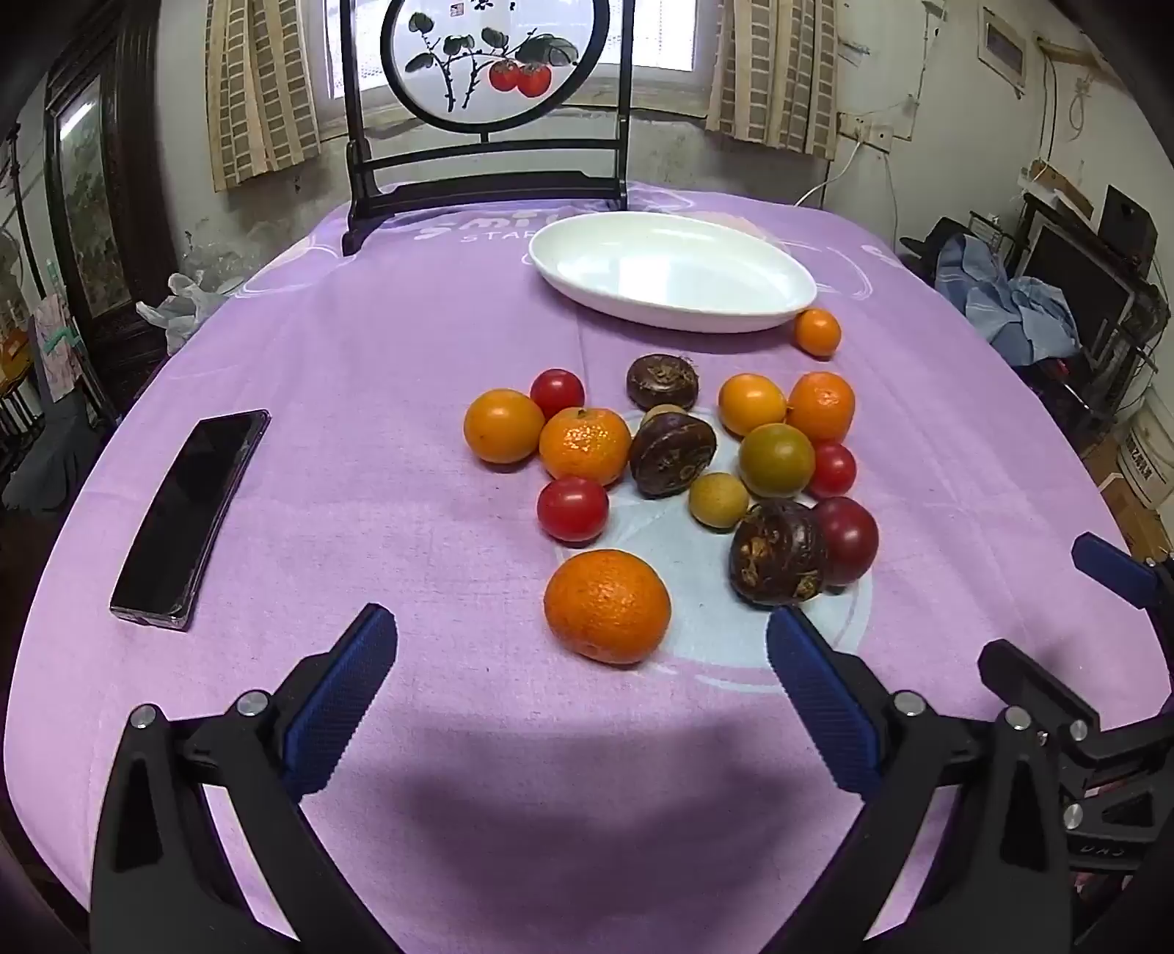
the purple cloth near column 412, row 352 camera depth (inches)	11
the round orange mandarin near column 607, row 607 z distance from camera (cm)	14
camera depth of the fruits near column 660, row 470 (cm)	20
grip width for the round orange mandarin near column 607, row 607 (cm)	4
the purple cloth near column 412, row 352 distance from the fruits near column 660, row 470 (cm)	20
